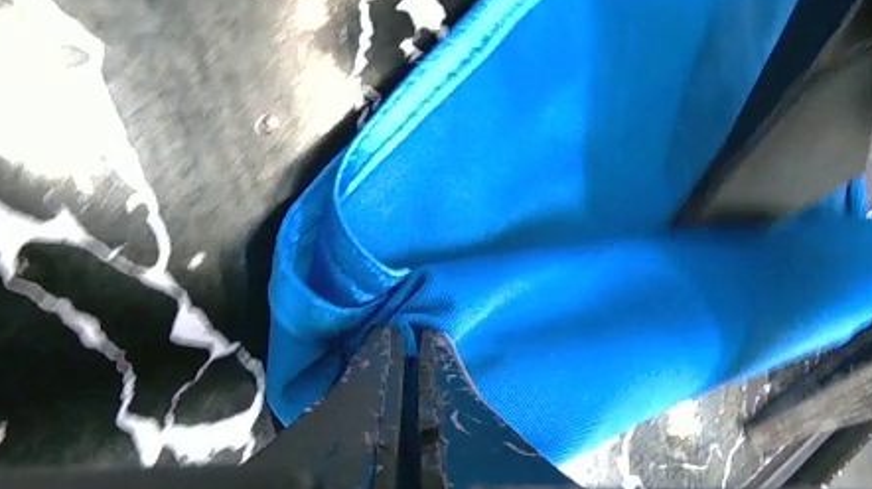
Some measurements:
How far must the arm move sideways so the gripper is aligned with the napkin located at (x=622, y=164)? No need to be exact.
Right by 49 millimeters
How much more must the gripper move forward for its fingers to be level with the napkin located at (x=622, y=164)? No need to be exact.
Around 56 millimeters
